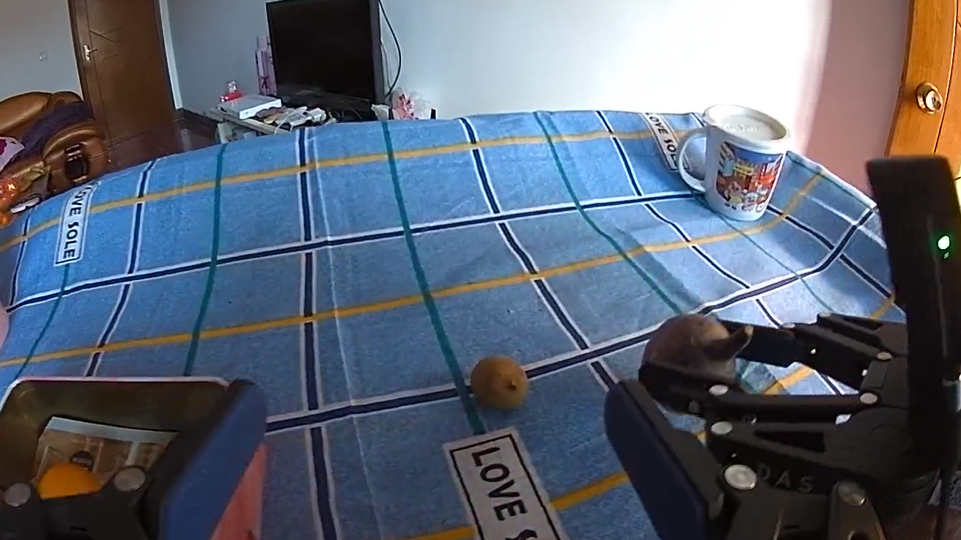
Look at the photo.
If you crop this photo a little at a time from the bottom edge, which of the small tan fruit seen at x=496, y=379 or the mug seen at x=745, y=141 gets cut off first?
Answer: The small tan fruit
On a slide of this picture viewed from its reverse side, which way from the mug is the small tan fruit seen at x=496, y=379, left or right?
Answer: Right
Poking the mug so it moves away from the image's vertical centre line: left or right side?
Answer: Left
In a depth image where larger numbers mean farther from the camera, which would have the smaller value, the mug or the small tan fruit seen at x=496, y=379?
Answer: The small tan fruit
